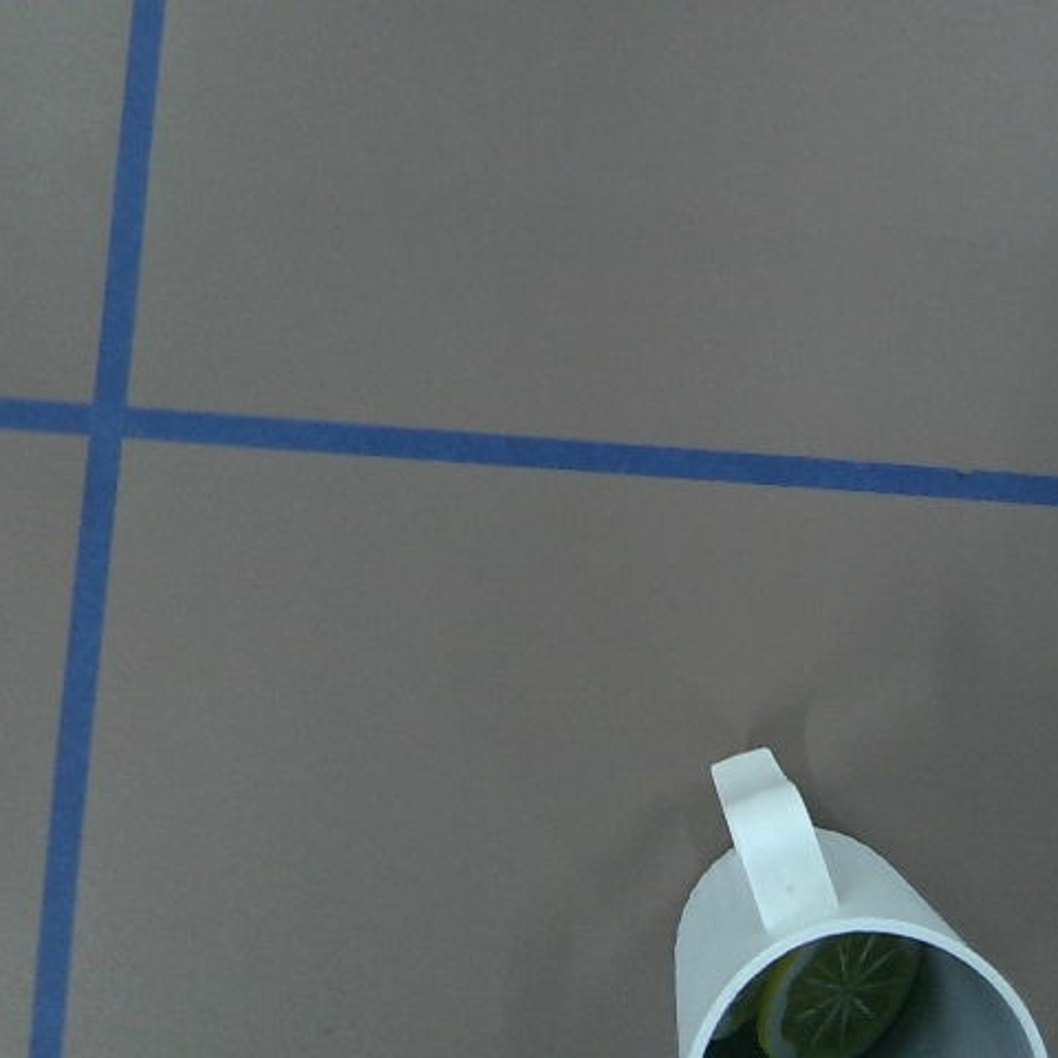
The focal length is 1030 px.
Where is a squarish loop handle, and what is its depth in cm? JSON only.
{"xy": [765, 816], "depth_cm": 23.8}
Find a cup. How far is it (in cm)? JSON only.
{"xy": [796, 882], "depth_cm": 23.5}
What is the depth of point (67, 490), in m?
0.313
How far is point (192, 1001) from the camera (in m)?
0.309
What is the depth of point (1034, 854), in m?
0.322
